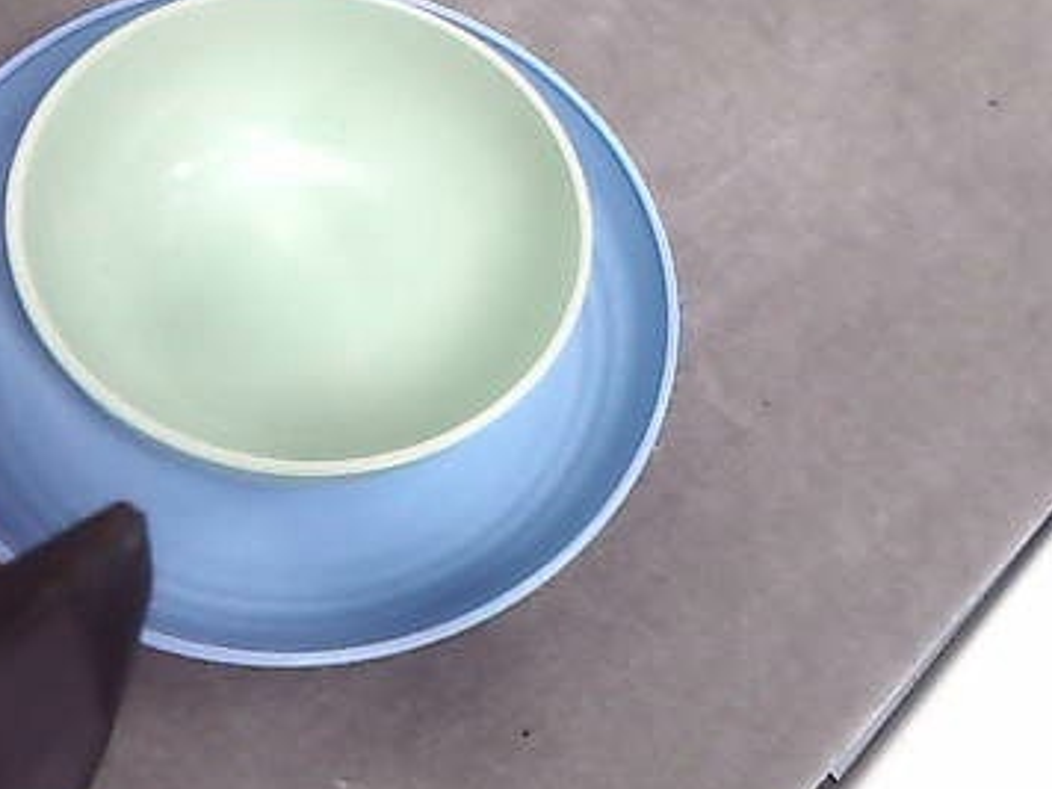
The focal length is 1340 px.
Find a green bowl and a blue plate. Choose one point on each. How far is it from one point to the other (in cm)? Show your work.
Green bowl: at (296, 226), depth ≈ 38.1 cm
Blue plate: at (604, 391), depth ≈ 37.5 cm
Gap in the image plane ≈ 9.9 cm
Depth gap = 38.1 − 37.5 = 0.6 cm
Straight-line distance = √(gap in the image plane² + depth gap²) = √(9.9² + 0.6²) = 9.9 cm
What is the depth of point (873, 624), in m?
0.38
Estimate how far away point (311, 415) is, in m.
0.35
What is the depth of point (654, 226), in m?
0.40
